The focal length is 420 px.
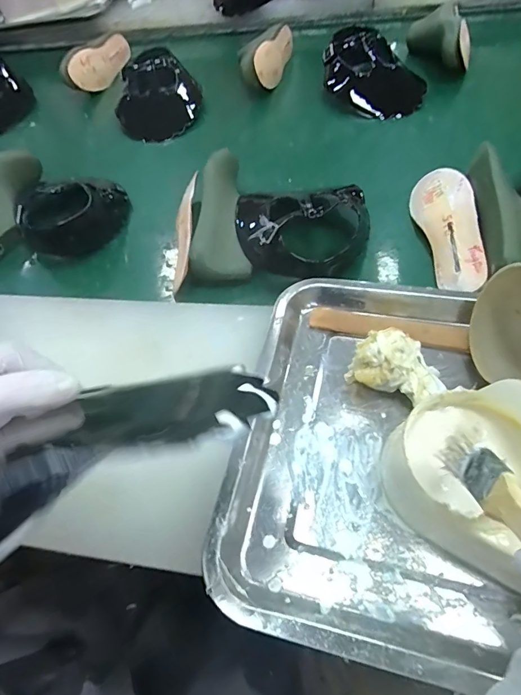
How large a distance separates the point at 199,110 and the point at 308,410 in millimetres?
645

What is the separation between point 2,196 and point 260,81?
1.545 feet

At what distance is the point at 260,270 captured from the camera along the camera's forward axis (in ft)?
1.614

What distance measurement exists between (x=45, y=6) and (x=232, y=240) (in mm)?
1029

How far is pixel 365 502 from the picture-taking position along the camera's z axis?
29.9 centimetres

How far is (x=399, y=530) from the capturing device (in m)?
0.287

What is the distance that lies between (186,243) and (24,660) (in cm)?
41.5

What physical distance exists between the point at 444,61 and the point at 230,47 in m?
0.509

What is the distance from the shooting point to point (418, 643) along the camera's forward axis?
9.76 inches

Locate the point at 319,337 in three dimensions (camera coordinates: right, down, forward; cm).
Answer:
(5.6, -0.9, 39.6)

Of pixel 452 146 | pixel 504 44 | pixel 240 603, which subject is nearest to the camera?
pixel 240 603

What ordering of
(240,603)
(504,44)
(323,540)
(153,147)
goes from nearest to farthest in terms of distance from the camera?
(240,603) → (323,540) → (153,147) → (504,44)

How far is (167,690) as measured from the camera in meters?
0.355

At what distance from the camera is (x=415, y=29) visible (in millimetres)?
753

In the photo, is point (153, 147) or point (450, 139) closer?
point (450, 139)

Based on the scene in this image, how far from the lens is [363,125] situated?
0.666m

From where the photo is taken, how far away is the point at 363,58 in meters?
0.690

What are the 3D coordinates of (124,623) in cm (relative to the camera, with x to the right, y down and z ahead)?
(-13.7, 27.7, 41.9)

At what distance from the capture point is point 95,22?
980 mm

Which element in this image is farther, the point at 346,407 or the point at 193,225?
the point at 193,225

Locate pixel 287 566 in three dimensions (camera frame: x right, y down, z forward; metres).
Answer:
(0.019, 0.150, 0.286)

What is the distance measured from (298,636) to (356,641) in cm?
3.4

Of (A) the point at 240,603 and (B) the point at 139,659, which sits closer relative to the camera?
(A) the point at 240,603
